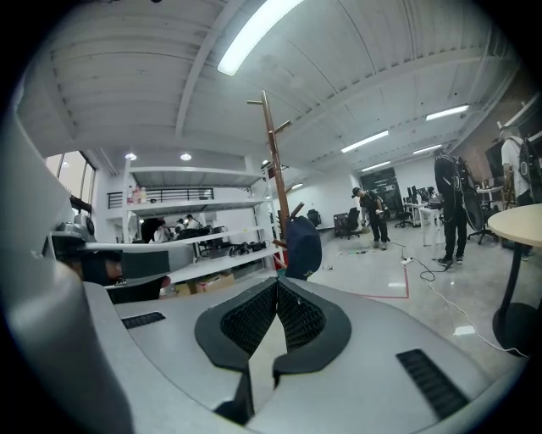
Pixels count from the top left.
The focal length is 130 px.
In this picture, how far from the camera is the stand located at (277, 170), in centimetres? around 47 centimetres
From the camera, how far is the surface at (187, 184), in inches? around 66 inches
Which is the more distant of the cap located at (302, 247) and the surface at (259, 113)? the surface at (259, 113)
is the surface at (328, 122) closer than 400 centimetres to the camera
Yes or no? yes
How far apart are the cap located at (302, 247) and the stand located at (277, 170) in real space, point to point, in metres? around 0.29 metres
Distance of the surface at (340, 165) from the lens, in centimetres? around 416 centimetres
